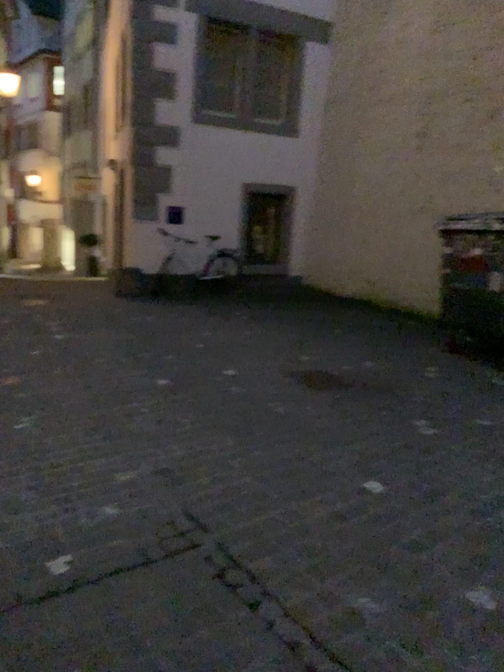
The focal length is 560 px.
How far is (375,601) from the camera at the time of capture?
201 cm

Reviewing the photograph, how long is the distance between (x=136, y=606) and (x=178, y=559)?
1.02 ft

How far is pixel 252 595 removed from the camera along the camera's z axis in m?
2.03

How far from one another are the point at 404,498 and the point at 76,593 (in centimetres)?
153

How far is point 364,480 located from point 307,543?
2.07 feet

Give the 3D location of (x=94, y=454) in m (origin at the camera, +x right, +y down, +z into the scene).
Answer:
(-0.86, 0.69, 3.09)

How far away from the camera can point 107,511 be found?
252cm

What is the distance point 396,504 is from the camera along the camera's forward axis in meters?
2.64

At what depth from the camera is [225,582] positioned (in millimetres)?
2090

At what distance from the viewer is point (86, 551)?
221 cm

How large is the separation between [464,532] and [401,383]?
205 centimetres

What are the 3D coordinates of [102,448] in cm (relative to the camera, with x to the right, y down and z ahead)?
(-84, 68, 316)

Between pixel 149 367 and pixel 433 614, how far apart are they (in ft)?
10.7

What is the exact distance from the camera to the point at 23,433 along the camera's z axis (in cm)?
330

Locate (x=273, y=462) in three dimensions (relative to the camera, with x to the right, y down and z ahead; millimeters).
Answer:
(120, 726, 3059)

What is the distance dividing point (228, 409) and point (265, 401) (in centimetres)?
30

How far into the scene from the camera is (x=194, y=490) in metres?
2.75

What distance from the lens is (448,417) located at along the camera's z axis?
3.67 metres
